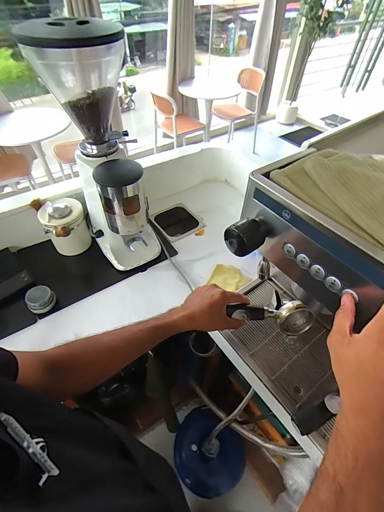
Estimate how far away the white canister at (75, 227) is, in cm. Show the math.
Edges: (58, 199), (74, 256)
Actual size ≈ 19.1 cm
Size in pixels = √((74 - 58)² + (256 - 199)²) = 59 px
Focal length ≈ 260 px
Depth = focal length · actual size / size in pixels = 260 · 19.1 / 59 = 84.2 cm
